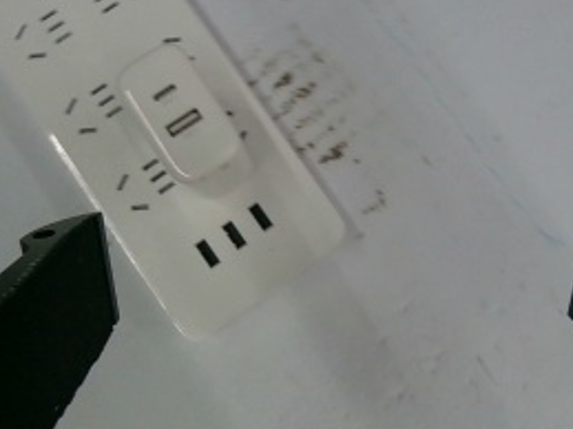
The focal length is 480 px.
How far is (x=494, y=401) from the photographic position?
0.755 ft

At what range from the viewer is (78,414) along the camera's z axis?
226 millimetres

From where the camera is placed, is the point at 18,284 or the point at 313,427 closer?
the point at 18,284

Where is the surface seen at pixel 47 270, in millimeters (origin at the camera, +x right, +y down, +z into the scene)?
(-37, 9, 75)

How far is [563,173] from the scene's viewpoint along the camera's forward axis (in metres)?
0.24

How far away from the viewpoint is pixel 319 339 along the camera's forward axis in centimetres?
23.2

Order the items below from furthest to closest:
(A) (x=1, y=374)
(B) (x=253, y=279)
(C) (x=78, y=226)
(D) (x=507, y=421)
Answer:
(D) (x=507, y=421) → (B) (x=253, y=279) → (C) (x=78, y=226) → (A) (x=1, y=374)

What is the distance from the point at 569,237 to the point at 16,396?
25.1 cm

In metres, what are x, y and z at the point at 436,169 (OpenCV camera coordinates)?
(0.076, -0.023, 0.243)

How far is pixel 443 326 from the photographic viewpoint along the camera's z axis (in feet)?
0.77

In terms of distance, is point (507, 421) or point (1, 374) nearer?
point (1, 374)

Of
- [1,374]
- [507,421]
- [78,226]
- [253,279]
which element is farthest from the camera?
[507,421]

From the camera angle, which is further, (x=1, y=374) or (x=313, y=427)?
(x=313, y=427)

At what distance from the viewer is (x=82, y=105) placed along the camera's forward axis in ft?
0.71

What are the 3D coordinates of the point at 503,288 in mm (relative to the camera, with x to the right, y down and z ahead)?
(108, 37, 237)

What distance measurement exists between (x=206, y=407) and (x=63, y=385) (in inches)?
6.41

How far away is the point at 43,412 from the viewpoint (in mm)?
73

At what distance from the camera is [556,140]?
0.25 metres

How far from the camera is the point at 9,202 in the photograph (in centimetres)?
23.7

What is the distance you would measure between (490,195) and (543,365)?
88 millimetres

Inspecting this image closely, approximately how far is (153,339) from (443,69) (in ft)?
0.65

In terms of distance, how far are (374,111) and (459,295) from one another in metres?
0.10

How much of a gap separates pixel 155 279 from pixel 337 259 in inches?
3.42
